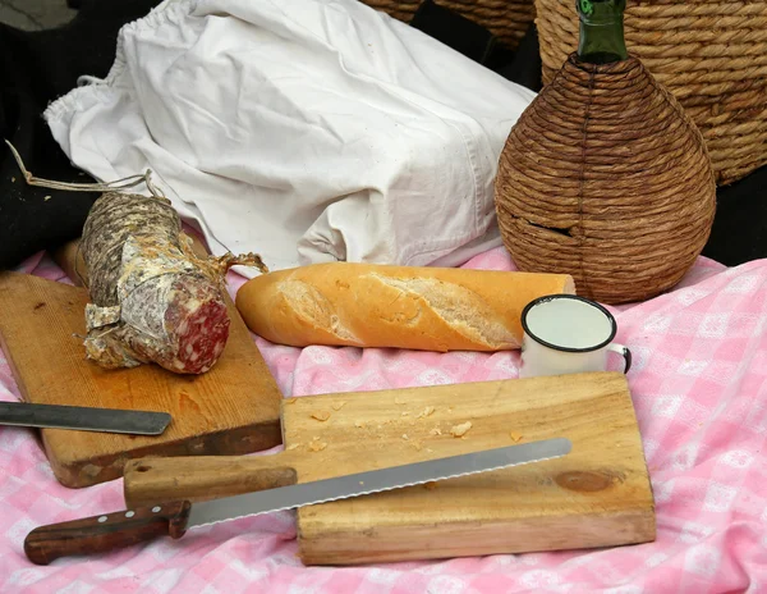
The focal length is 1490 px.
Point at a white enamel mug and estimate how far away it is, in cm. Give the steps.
Location: (568, 337)
Edges: (523, 336), (630, 351)
Span in the image = √((630 − 523)² + (351 − 336)²) = 108 px
Real span ≈ 8.2 cm
Distance from the camera = focal length × real span ÷ span in the image = 1490 × 8.2 ÷ 108 = 113.1 cm
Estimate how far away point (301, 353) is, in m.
1.22
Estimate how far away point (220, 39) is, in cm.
141.0
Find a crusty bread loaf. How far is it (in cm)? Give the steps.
Location: (394, 306)
Edges: (238, 306), (573, 291)
Span in the image = √((573 − 238)² + (306 − 291)²) = 335 px
Real span ≈ 26.8 cm
Distance from the camera = focal length × real span ÷ span in the image = 1490 × 26.8 ÷ 335 = 119.2 cm
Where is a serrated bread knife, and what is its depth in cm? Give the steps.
Location: (266, 503)
Edges: (24, 545), (569, 446)
Span in the image = √((569 − 24)² + (545 − 446)²) = 554 px
Real span ≈ 37.1 cm
Distance from the camera = focal length × real span ÷ span in the image = 1490 × 37.1 ÷ 554 = 99.8 cm
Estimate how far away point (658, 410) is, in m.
1.11
